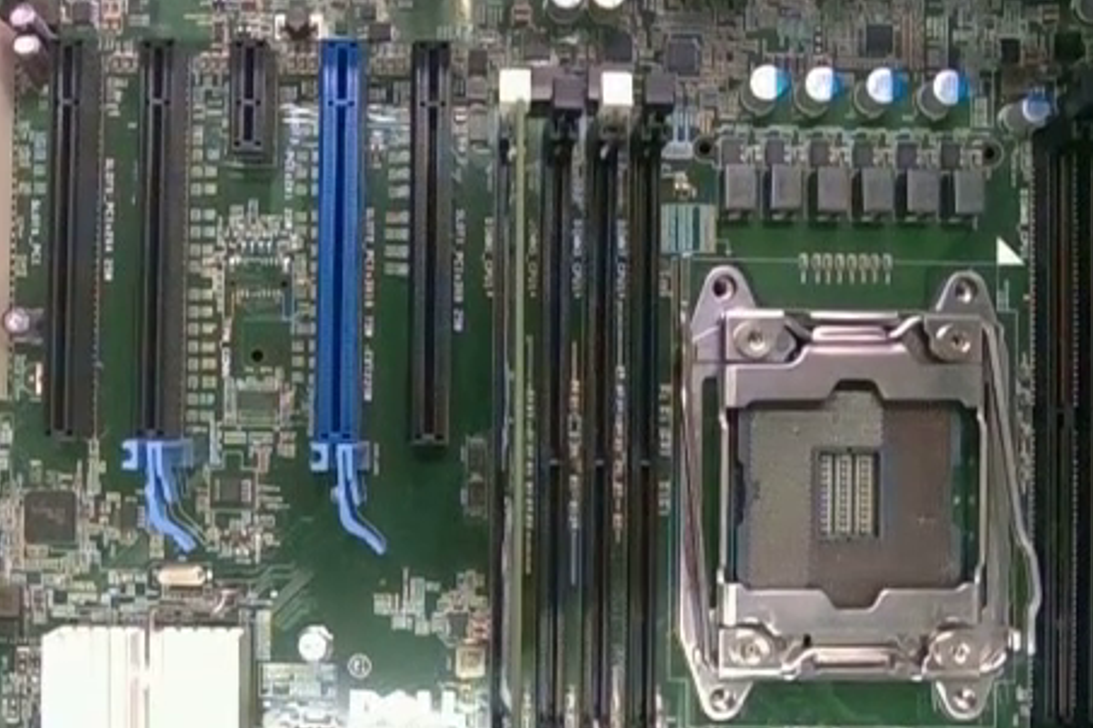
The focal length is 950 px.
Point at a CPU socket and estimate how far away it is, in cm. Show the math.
Pixel: (850, 531)
Opposite edges: (857, 312), (857, 678)
Span in the image = 678 - 312 = 366 px
Actual span ~ 8.3 cm
Depth = focal length * actual span / span in the image = 950 * 8.3 / 366 = 21.5 cm
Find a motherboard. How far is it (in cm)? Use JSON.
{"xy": [582, 290], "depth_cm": 21.8}
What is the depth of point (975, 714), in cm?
21.7
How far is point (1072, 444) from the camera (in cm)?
21.7
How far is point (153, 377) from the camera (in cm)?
21.6
